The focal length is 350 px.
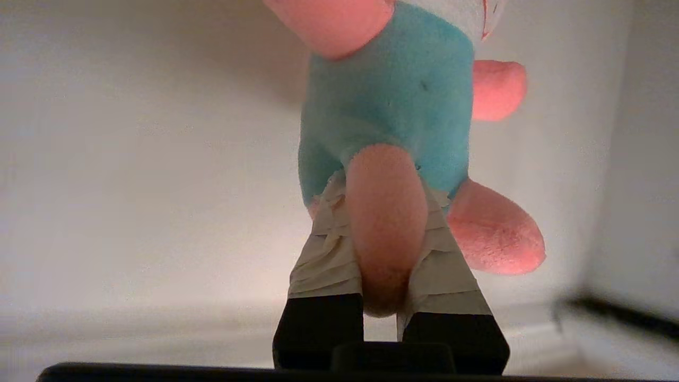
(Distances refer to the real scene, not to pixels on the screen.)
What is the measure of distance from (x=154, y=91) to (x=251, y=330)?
176 millimetres

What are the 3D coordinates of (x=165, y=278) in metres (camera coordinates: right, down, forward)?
(-0.110, 0.052, 0.218)

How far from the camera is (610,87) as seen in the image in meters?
0.514

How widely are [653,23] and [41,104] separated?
28.02 inches

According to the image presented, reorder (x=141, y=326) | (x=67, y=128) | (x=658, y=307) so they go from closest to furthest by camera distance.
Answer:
(x=67, y=128) → (x=141, y=326) → (x=658, y=307)

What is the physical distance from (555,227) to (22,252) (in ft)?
1.791

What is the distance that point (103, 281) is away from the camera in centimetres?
20.0

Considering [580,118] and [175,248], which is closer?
[175,248]

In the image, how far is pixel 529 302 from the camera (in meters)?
0.454

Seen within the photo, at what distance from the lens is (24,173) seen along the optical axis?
0.177 m

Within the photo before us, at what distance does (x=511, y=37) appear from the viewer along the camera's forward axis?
0.396m

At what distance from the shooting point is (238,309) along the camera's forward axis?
0.246m

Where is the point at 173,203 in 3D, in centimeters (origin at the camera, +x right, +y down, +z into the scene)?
(-10.4, 0.5, 21.6)

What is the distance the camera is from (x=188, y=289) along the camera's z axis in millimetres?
226

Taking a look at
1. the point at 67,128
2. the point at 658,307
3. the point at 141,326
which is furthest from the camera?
the point at 658,307

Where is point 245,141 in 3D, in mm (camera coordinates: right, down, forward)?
(-65, -38, 238)

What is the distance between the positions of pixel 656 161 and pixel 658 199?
0.173 feet

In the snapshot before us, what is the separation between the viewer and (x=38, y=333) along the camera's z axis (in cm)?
18.9

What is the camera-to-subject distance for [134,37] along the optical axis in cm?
20.0

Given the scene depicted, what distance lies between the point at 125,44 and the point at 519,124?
1.319ft

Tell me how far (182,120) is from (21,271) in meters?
0.117

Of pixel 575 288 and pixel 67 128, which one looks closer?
pixel 67 128
